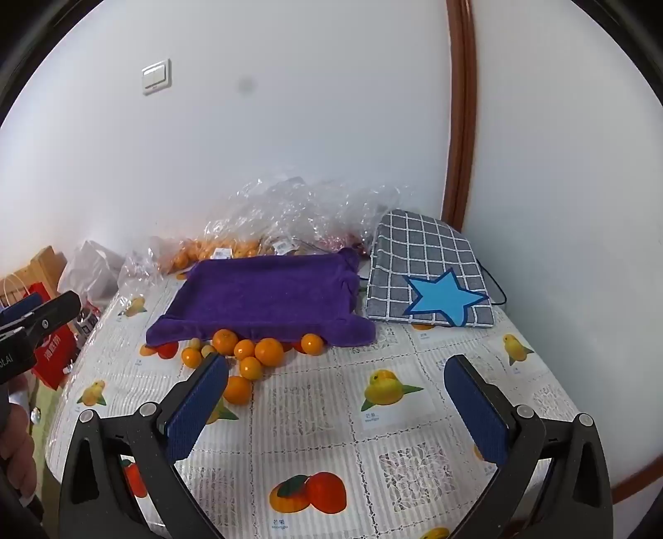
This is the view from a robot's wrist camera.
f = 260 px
> Compared with the surface at (129,309), is the surface at (417,491) farther from the camera?
no
> How far does the surface at (129,309) sit from the surface at (158,103), in centimetres?
roughly 52.8 centimetres
> From where the camera stands, is the surface at (238,479) or the surface at (463,328) closer?
It looks like the surface at (238,479) is nearer.
> What's the camera depth reading for the surface at (517,208), in centimetres?
45.4 centimetres or so.
